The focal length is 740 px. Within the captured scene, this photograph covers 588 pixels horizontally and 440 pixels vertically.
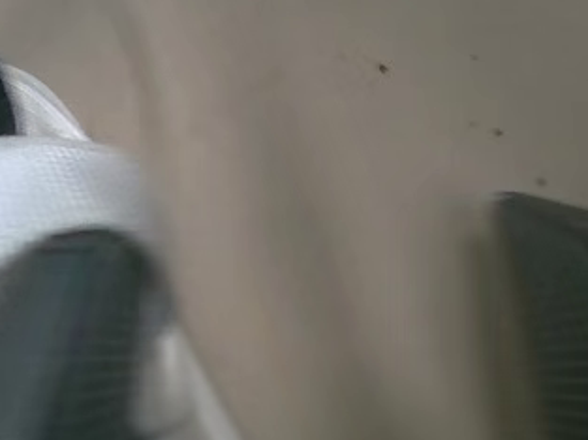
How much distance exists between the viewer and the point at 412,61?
12.3cm

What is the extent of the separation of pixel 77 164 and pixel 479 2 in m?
0.069

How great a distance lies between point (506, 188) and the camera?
106 mm

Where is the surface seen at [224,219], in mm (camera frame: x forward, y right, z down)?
(130, -12, 0)

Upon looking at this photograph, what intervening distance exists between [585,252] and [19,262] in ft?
0.210

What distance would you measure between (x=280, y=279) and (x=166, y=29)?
0.236ft

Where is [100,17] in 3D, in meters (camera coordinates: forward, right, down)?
(0.177, -0.048, -0.050)

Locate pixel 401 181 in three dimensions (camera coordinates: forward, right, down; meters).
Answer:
(0.115, 0.016, -0.006)

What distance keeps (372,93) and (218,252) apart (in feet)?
0.124

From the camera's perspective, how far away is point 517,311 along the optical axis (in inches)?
3.87

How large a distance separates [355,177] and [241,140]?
0.088 ft

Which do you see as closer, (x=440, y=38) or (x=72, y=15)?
(x=440, y=38)

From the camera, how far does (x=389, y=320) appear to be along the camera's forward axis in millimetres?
106

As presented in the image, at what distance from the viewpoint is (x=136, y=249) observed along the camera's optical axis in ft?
0.296

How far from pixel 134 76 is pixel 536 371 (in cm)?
10.6

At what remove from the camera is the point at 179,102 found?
0.149m

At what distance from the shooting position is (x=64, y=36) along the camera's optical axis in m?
0.182

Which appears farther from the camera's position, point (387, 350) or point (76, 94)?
point (76, 94)

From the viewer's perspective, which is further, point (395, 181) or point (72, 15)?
point (72, 15)

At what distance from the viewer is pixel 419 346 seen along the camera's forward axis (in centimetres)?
10.2

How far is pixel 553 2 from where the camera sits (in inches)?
4.45
